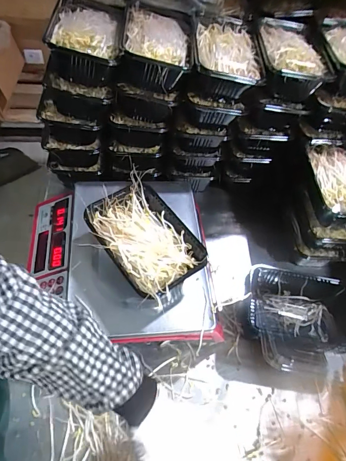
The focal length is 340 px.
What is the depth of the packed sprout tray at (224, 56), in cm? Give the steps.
Edges: (228, 17), (228, 99)
Physical span ~ 14.7 cm
Span in the image = 99 - 17 = 82 px
Depth = focal length * physical span / span in the image = 340 * 14.7 / 82 = 61.0 cm
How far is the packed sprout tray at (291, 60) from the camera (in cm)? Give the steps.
Edges: (295, 22), (295, 102)
Physical span ~ 15.0 cm
Span in the image = 102 - 22 = 80 px
Depth = focal length * physical span / span in the image = 340 * 15.0 / 80 = 63.8 cm
